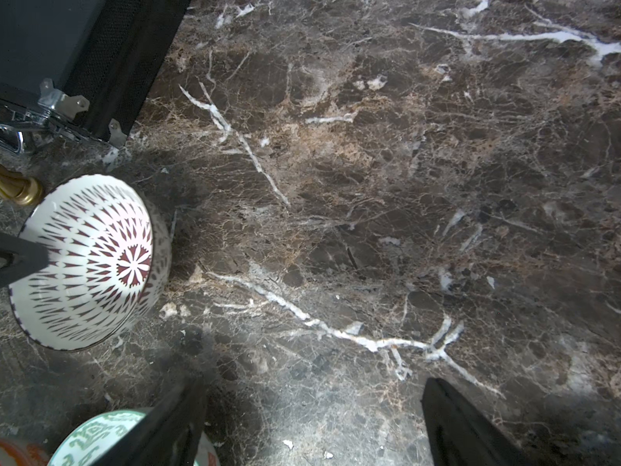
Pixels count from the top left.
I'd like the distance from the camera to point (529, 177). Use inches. 7.7 inches
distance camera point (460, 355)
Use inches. 7.1 inches
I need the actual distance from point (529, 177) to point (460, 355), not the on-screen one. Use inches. 5.2 inches
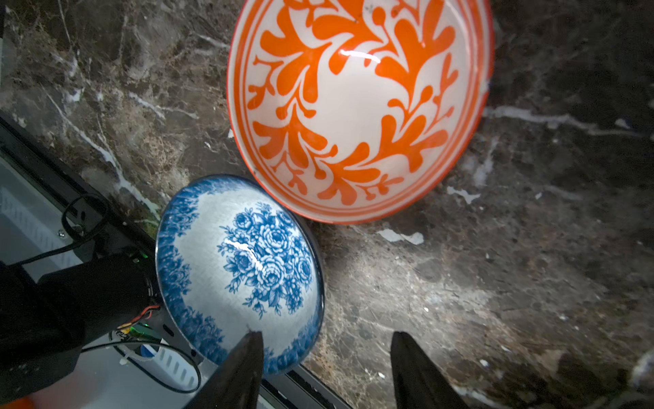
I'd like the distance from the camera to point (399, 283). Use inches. 6.4 inches
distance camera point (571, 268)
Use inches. 5.2 inches
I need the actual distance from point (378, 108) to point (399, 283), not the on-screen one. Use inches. 4.3 inches
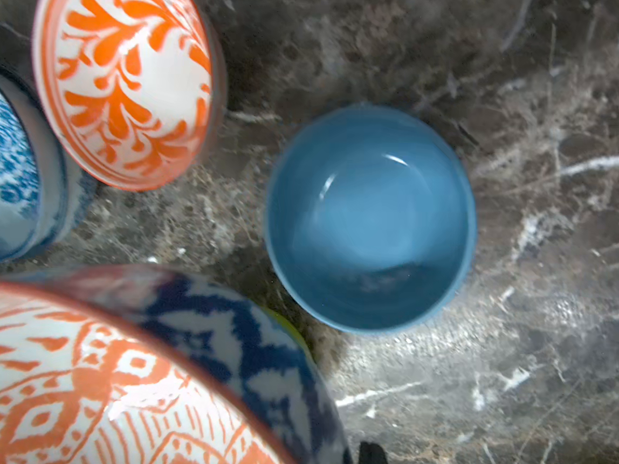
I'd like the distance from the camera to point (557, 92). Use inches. 7.4 inches
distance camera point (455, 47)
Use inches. 8.0 inches
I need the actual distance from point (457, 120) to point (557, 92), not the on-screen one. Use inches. 2.1 inches
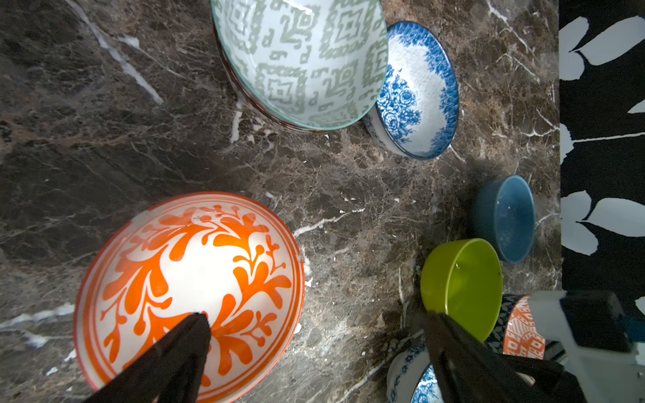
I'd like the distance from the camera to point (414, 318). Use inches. 11.1 inches
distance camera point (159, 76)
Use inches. 6.5 inches
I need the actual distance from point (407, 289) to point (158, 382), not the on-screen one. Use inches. 10.6 inches
